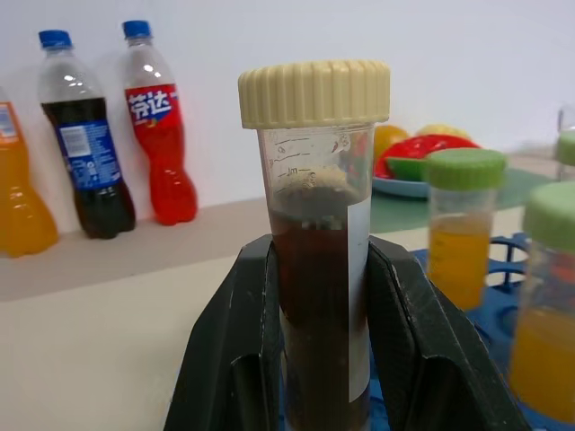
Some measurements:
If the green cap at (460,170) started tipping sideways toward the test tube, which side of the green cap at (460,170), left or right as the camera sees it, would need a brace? left
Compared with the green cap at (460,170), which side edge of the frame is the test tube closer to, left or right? left
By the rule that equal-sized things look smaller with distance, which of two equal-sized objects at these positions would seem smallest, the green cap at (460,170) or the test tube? the green cap
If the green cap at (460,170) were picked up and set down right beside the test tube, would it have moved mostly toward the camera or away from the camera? toward the camera
